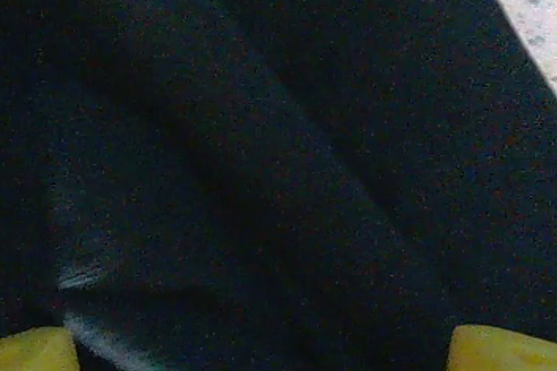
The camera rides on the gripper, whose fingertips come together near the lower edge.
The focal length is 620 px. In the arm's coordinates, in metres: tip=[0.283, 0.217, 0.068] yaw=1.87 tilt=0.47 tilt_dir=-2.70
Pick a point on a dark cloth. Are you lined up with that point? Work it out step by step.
Dark cloth: pixel (305, 155)
Where the gripper would land: (270, 316)
Error right in the picture: about 0.006 m
Error up in the picture: about 0.031 m
Picture right, in the arm's axes = (cos(yaw), sin(yaw)) = (cos(1.87), sin(1.87)) = (-0.295, 0.956)
Picture up, in the arm's axes = (-sin(yaw), cos(yaw)) = (-0.956, -0.295)
Move = error right * picture right + error up * picture up = 0.006 * (-0.295, 0.956) + 0.031 * (-0.956, -0.295) = (-0.031, -0.003) m
Goal = tip + move = (0.283, 0.217) + (-0.031, -0.003) = (0.252, 0.214) m
Distance to move = sqrt((-0.031)^2 + (-0.003)^2) = 0.031 m
Lined up (within 0.02 m)? 0.031 >= 0.02, so no
